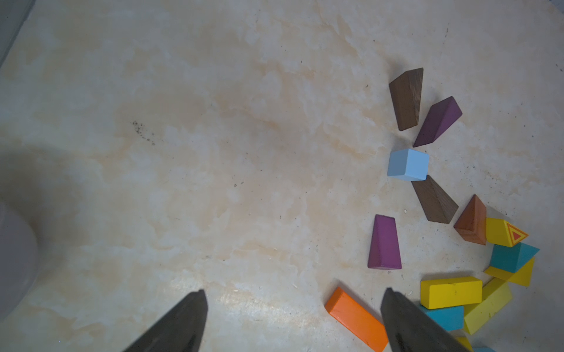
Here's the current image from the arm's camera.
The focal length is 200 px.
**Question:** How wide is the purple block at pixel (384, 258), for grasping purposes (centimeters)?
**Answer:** 3.2 centimetres

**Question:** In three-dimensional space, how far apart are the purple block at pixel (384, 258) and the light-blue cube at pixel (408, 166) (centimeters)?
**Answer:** 10.3 centimetres

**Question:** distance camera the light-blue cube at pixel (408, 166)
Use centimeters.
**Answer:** 22.7 centimetres

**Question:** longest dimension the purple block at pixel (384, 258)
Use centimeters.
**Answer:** 6.1 centimetres

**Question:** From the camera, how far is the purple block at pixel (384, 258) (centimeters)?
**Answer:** 23.1 centimetres

